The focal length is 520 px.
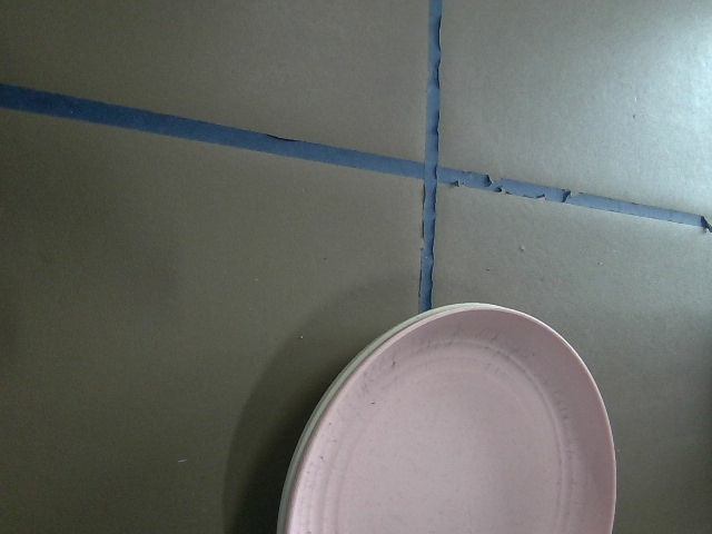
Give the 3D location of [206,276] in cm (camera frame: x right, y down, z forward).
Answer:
(-7.4, 0.4, 25.4)

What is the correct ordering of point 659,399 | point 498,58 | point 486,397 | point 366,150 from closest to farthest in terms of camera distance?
point 366,150, point 486,397, point 498,58, point 659,399

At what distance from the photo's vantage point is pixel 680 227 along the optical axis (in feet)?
1.46

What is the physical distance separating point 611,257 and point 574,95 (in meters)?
0.13

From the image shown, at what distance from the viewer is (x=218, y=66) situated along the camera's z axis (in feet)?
0.85

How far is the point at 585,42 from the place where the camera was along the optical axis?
38.8cm

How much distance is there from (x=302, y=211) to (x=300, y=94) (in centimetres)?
6.4

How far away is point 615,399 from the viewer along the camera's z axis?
1.321 ft

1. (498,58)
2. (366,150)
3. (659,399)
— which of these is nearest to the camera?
(366,150)

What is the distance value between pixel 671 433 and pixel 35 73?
0.51m

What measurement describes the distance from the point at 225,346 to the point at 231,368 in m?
0.01

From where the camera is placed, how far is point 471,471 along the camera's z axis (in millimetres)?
314

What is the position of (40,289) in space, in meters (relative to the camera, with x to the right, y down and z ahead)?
(-0.135, 0.009, 0.221)

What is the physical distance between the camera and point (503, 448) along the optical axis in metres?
0.33

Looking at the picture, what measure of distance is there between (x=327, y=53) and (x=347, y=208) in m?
0.09

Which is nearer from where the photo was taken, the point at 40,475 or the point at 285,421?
the point at 40,475

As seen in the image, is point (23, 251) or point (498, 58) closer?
point (23, 251)

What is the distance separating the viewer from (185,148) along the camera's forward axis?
250mm

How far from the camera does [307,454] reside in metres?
0.25

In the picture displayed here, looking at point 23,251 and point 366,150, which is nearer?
point 23,251

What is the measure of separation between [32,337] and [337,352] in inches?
5.73

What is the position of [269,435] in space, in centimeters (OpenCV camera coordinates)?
(-4.5, 8.7, 26.8)

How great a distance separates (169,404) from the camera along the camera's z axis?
24.5 cm
